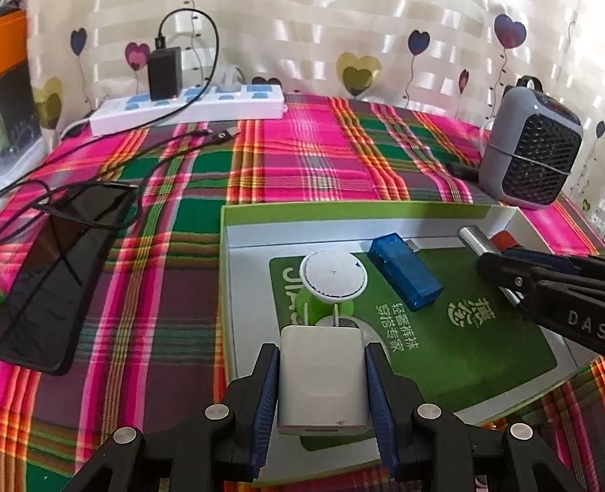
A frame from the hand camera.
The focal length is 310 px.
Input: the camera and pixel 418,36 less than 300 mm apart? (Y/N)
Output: N.
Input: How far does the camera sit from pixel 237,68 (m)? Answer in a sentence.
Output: Measured from the camera, pixel 237,68 is 0.393 m away.
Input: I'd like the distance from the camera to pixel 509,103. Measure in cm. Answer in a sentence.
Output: Relative to the camera, pixel 509,103 sits at a depth of 22.9 cm.
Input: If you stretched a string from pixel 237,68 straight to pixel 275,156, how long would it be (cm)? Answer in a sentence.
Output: The Euclidean distance from pixel 237,68 to pixel 275,156 measures 21.2 cm.
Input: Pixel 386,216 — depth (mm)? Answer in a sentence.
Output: Seen from the camera, pixel 386,216 lies at a depth of 204 mm.
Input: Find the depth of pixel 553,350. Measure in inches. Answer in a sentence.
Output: Pixel 553,350 is at a depth of 6.4 in.
